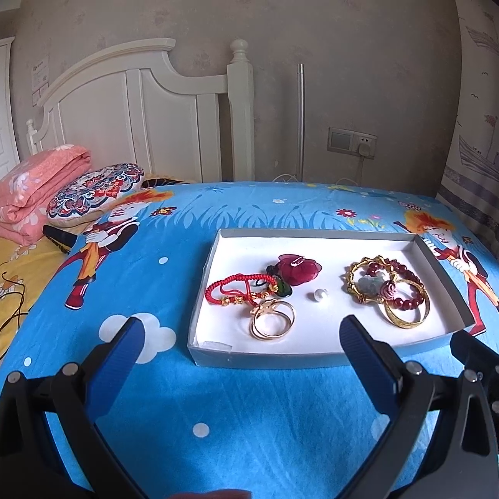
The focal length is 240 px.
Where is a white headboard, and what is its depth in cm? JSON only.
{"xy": [122, 103], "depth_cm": 75.5}
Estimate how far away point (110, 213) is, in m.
0.411
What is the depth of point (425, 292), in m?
0.210
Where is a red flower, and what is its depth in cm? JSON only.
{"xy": [297, 269], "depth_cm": 24.9}
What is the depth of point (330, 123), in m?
0.677
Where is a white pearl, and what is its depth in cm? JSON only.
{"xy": [320, 293], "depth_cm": 23.7}
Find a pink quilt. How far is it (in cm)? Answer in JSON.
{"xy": [52, 170], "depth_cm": 73.5}
